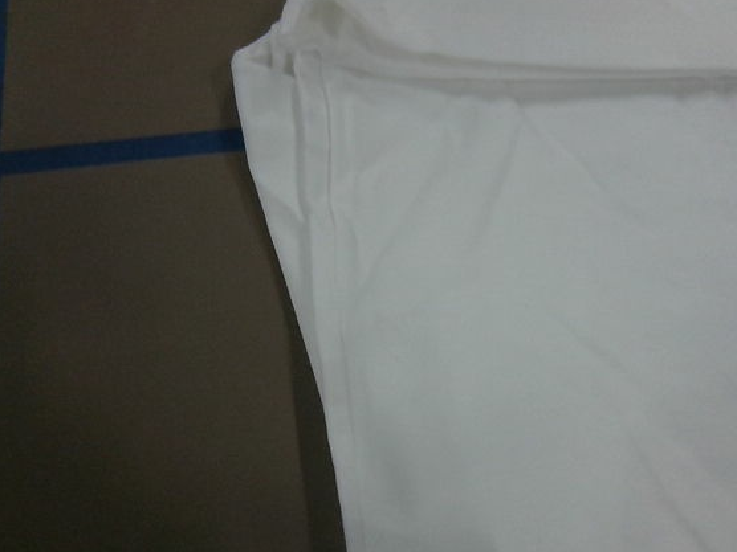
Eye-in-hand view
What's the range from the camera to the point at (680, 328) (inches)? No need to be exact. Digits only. 8
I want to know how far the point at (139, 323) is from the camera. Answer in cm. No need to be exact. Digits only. 21
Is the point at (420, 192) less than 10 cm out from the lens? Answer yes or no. no
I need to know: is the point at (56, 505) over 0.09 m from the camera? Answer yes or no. yes
